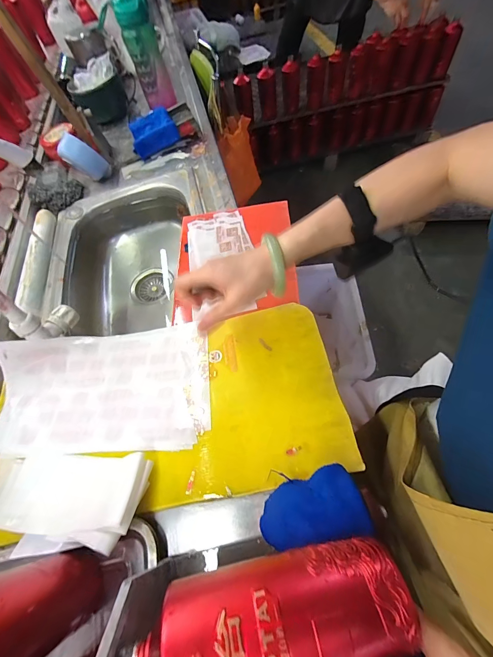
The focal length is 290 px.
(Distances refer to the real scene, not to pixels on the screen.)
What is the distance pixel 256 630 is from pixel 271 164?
191.2 centimetres

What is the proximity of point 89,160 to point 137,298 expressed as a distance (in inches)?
14.52

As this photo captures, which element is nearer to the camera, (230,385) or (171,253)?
(230,385)

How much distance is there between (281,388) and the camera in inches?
15.71

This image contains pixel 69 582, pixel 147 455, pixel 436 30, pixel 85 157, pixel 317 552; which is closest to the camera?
pixel 317 552

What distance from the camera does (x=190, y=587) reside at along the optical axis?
0.228m

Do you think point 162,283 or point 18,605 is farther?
point 162,283

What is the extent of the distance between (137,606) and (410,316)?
1.169m

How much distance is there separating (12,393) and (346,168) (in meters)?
2.060

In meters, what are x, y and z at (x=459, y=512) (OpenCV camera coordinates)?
(0.146, 0.127, 0.198)

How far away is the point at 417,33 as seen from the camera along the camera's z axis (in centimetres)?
134.1

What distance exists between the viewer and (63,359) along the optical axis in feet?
1.586

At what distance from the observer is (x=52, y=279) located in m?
0.586

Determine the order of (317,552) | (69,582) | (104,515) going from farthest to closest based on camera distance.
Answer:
1. (104,515)
2. (69,582)
3. (317,552)

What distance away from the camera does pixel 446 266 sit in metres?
1.357

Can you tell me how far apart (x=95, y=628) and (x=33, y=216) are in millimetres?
768

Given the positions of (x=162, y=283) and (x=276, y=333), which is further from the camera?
(x=162, y=283)

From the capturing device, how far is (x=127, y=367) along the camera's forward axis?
0.451m

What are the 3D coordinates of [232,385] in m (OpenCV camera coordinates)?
(-0.021, 0.082, 0.414)

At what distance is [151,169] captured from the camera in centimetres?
74.8

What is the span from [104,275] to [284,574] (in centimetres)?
70.5

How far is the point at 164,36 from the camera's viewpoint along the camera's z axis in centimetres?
116.4

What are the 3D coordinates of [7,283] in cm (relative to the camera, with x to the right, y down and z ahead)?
(-49.5, -9.4, 59.5)
